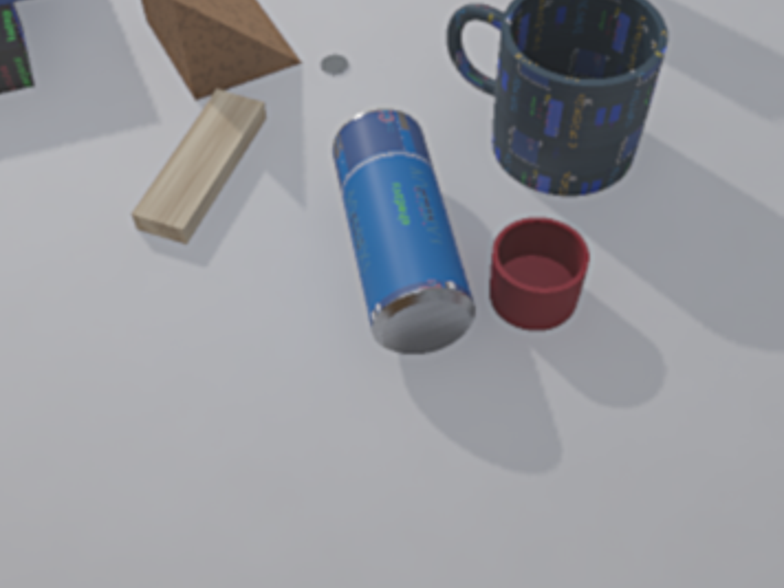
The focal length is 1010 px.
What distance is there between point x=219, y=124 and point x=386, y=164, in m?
0.13
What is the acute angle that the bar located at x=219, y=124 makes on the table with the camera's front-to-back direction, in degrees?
21
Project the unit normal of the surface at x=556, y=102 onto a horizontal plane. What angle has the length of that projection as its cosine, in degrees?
0
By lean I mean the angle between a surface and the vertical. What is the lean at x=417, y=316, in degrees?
1
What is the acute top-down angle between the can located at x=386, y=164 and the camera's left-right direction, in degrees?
79
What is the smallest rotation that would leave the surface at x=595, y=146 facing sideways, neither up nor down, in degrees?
1
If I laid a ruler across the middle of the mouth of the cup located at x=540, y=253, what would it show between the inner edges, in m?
0.04
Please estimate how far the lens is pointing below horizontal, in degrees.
53
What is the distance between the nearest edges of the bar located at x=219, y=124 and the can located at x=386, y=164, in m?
0.06
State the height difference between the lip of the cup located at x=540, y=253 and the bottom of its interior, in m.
0.03
